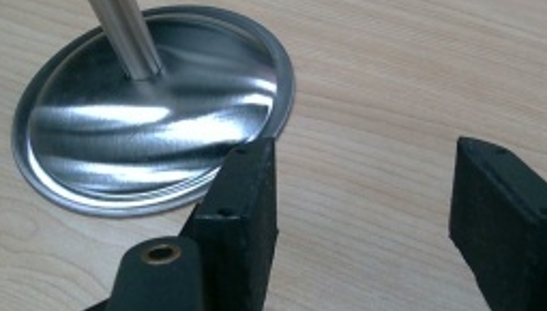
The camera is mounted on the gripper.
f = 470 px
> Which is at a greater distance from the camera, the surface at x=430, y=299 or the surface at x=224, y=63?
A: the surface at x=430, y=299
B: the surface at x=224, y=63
B
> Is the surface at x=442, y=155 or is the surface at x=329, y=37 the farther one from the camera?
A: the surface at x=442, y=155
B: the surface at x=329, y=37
B
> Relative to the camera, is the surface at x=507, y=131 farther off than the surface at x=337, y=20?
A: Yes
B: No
B
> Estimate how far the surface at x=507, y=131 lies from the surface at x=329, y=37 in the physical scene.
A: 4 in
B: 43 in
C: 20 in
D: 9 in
A
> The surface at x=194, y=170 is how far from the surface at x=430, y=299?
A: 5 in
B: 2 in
A
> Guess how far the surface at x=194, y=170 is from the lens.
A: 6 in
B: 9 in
B
